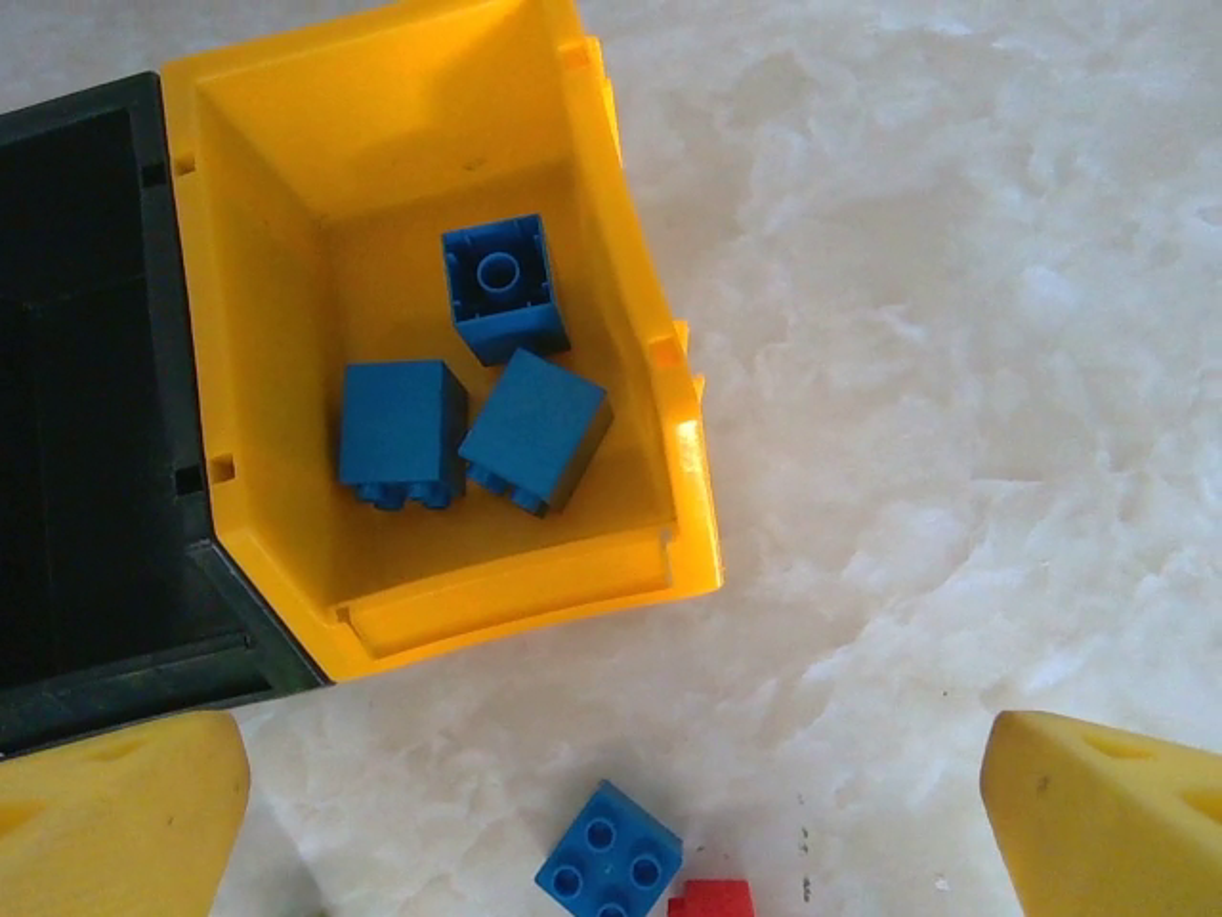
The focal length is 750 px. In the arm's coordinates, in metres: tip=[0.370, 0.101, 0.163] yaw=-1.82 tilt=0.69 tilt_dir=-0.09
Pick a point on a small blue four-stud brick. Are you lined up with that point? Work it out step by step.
Small blue four-stud brick: at (608, 868)
Going straight down, the gripper lands at: (672, 681)
Offset right in the picture ≈ -0.019 m
Offset up in the picture ≈ -0.051 m
Picture right, in the arm's axes = (cos(yaw), sin(yaw)) = (cos(-1.82), sin(-1.82)) = (-0.247, -0.969)
Picture up, in the arm's axes = (-sin(yaw), cos(yaw)) = (0.969, -0.247)
Move = offset right × picture right + offset up × picture up = -0.019 × (-0.247, -0.969) + (-0.051) × (0.969, -0.247) = (-0.045, 0.031) m
New position = tip + move = (0.370, 0.101) + (-0.045, 0.031) = (0.325, 0.132) m
Distance to move = √((-0.045)² + 0.031²) = 0.055 m
Lined up (within 0.02 m)? 0.055 ≥ 0.02, so no
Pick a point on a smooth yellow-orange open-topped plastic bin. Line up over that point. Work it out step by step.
Smooth yellow-orange open-topped plastic bin: at (382, 115)
Going straight down, the gripper lands at: (672, 681)
Offset right in the picture ≈ -0.086 m
Offset up in the picture ≈ 0.175 m
Picture right, in the arm's axes = (cos(yaw), sin(yaw)) = (cos(-1.82), sin(-1.82)) = (-0.247, -0.969)
Picture up, in the arm's axes = (-sin(yaw), cos(yaw)) = (0.969, -0.247)
Move = offset right × picture right + offset up × picture up = -0.086 × (-0.247, -0.969) + 0.175 × (0.969, -0.247) = (0.191, 0.040) m
New position = tip + move = (0.370, 0.101) + (0.191, 0.040) = (0.561, 0.141) m
Distance to move = √(0.191² + 0.040²) = 0.195 m
Lined up before the move (within 0.02 m)? 0.195 ≥ 0.02, so no
